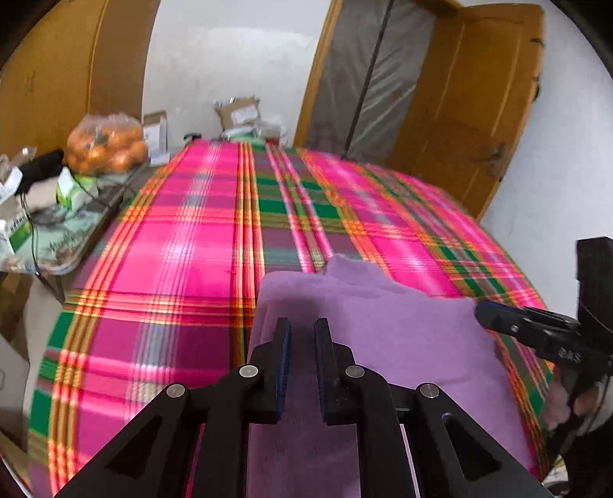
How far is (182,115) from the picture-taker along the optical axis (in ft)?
3.590

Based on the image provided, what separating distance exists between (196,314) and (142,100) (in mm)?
1475

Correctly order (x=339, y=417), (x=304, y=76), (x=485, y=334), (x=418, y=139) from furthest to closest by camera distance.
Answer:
(x=418, y=139) > (x=304, y=76) > (x=485, y=334) > (x=339, y=417)

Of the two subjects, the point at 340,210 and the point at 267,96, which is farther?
the point at 267,96

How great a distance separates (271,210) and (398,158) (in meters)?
1.695

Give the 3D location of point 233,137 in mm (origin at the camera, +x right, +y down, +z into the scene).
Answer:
(-344, -536, 1041)

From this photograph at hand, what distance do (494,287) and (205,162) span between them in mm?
548

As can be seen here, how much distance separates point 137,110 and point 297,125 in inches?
37.14

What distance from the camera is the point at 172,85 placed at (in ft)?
3.161

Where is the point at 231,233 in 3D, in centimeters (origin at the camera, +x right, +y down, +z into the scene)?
(-8.2, -1.7, 25.5)

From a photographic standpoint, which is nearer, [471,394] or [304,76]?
[471,394]

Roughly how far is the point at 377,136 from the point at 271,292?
1.845 meters

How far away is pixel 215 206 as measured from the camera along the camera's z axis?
11.50 inches

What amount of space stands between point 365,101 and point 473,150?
88.9 cm

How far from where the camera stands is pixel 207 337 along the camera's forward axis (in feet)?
0.513

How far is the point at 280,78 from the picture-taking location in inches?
42.79

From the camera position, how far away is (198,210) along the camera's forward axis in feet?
0.910

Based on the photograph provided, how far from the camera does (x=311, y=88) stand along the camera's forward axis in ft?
3.787

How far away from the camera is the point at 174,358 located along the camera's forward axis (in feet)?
0.446

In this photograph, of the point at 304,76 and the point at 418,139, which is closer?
the point at 304,76

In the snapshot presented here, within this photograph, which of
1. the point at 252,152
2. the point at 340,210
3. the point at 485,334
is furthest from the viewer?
the point at 252,152

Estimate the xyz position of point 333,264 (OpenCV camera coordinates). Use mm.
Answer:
(23, 14, 211)

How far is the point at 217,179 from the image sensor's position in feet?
1.164
